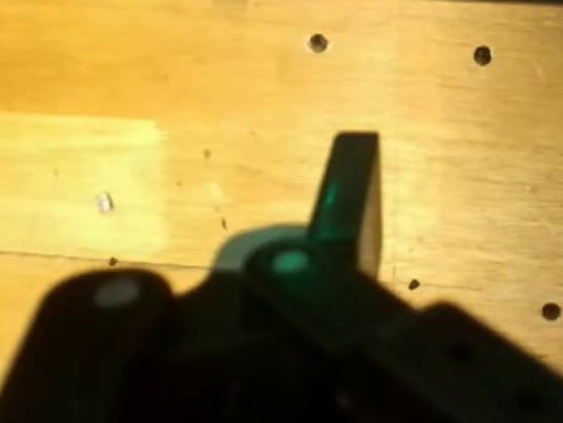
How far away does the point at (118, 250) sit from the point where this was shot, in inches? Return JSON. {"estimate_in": 21.6}
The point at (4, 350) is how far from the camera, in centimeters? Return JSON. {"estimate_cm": 58.9}
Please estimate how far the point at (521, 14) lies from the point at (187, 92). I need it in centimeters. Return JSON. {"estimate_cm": 18.1}
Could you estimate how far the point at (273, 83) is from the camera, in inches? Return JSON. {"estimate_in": 19.5}
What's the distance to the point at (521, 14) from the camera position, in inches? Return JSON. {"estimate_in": 17.6}
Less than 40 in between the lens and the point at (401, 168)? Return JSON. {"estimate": true}
